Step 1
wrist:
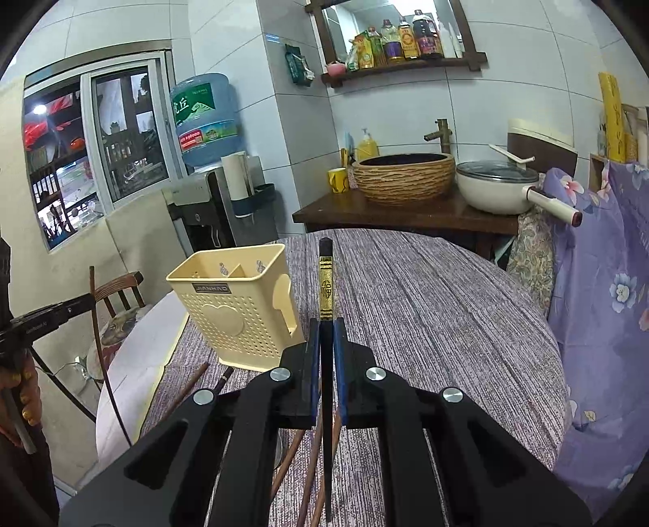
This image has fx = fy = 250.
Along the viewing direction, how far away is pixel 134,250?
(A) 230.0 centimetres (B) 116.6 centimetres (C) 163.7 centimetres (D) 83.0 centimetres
D
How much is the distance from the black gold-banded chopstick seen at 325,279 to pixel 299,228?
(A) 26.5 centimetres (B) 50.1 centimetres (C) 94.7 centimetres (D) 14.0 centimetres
C
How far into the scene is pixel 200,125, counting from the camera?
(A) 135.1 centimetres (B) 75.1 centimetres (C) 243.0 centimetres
B
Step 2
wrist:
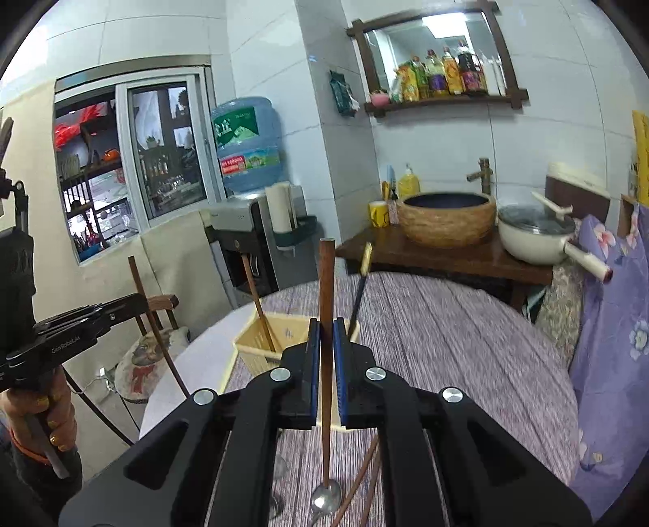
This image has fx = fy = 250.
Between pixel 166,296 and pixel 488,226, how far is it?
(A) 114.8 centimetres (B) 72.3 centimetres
A
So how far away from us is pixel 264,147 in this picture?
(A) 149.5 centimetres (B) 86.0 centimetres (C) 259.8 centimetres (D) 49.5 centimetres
B
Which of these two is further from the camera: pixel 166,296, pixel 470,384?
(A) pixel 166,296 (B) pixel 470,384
A
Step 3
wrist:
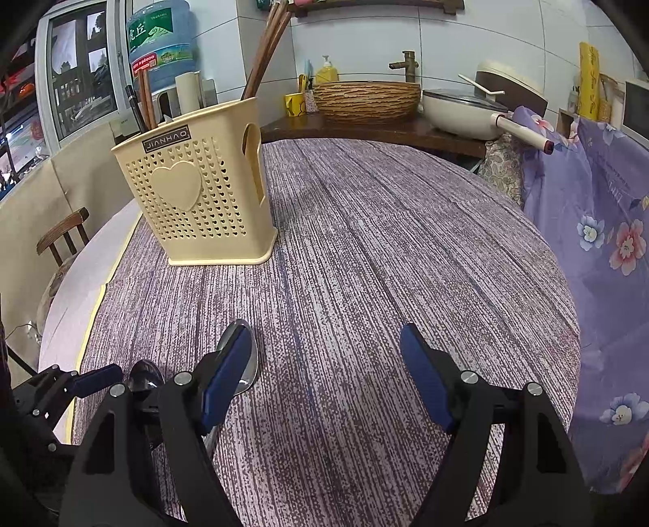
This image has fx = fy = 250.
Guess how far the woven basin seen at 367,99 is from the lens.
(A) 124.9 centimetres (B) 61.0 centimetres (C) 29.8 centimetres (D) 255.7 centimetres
B
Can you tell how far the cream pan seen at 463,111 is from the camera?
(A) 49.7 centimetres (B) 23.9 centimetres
A
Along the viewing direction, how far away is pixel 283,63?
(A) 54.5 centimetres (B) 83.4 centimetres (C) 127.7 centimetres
B
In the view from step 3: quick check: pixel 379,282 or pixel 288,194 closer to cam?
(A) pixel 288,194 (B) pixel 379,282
B
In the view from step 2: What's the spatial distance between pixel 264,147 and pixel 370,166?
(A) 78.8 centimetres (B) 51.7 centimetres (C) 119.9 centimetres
B
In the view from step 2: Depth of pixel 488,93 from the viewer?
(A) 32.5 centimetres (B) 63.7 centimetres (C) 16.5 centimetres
B
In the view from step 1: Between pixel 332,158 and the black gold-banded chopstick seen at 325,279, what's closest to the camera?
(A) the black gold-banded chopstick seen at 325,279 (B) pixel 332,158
A
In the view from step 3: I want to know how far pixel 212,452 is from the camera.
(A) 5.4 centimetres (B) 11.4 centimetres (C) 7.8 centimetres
B
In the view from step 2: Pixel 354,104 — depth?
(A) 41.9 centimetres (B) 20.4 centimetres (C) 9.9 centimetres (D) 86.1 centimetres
D
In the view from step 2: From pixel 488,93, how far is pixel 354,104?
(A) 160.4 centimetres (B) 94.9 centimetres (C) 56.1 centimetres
C
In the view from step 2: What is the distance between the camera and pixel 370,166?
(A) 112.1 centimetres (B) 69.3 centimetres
A
